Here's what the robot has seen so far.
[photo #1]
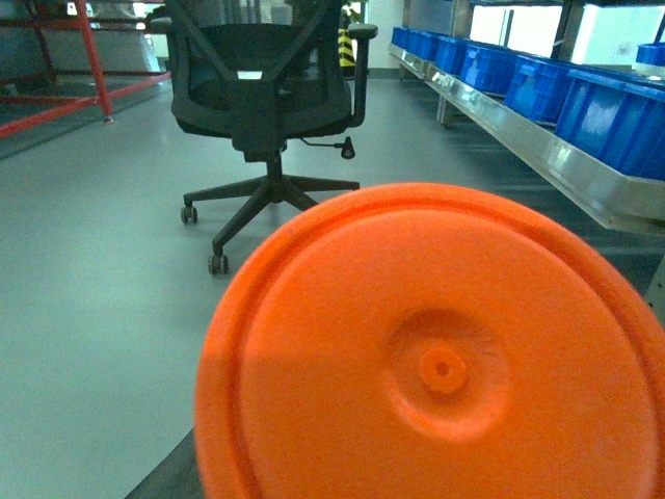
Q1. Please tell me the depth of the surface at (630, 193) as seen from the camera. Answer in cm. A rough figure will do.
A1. approximately 81 cm

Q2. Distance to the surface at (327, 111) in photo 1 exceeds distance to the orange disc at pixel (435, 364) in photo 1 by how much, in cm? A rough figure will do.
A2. approximately 100 cm

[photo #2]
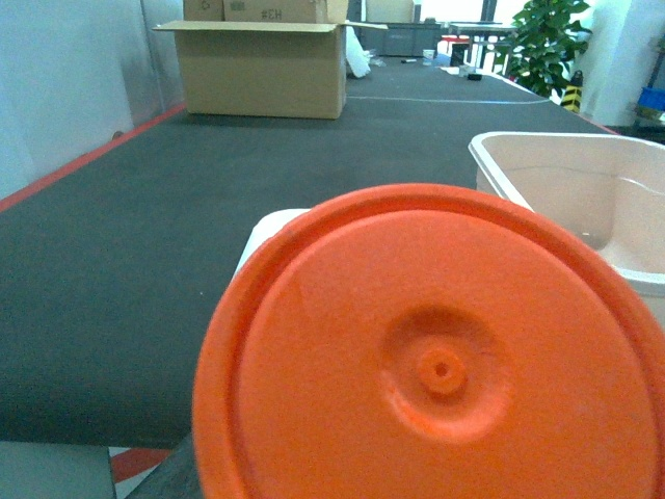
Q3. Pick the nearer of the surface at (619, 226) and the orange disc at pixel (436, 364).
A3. the orange disc at pixel (436, 364)

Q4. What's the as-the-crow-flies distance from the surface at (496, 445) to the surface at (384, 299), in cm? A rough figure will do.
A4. approximately 3 cm

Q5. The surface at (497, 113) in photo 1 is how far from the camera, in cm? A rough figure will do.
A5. approximately 141 cm

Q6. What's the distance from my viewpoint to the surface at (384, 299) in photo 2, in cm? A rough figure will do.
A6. approximately 8 cm

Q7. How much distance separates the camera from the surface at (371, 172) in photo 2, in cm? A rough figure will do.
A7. approximately 85 cm

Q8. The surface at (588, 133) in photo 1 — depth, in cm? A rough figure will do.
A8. approximately 96 cm

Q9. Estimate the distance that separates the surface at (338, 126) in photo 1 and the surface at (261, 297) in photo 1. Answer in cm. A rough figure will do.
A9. approximately 111 cm

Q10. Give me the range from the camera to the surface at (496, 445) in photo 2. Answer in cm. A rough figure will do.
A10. approximately 7 cm

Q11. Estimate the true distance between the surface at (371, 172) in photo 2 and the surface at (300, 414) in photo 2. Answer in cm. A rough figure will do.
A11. approximately 80 cm

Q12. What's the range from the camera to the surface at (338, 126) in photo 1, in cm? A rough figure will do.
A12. approximately 113 cm

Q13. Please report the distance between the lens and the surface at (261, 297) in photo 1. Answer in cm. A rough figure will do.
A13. approximately 9 cm

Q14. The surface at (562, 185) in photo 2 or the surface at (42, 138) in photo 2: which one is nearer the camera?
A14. the surface at (562, 185) in photo 2

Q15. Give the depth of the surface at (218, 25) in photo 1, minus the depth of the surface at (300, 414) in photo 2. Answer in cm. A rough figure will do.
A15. 91 cm

